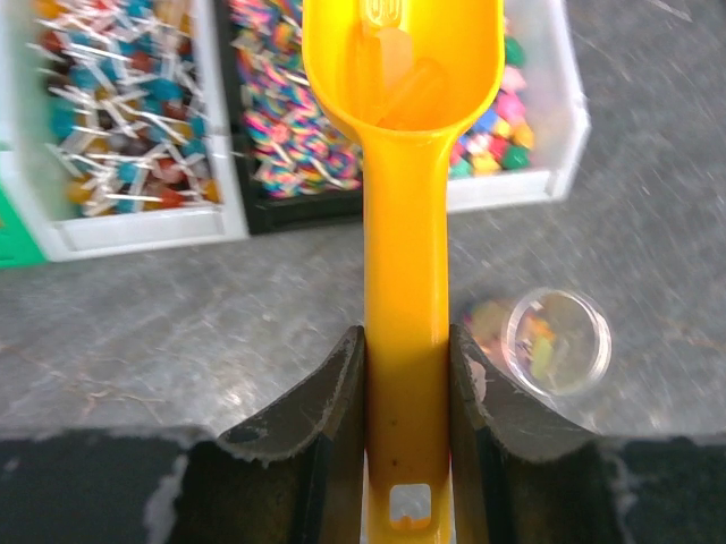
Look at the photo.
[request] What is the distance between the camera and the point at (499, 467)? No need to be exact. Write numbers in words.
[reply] Five centimetres
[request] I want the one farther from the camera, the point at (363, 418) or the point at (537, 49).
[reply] The point at (537, 49)
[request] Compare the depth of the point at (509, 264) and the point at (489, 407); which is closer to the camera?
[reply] The point at (489, 407)
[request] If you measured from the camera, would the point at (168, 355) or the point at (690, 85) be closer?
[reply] The point at (168, 355)
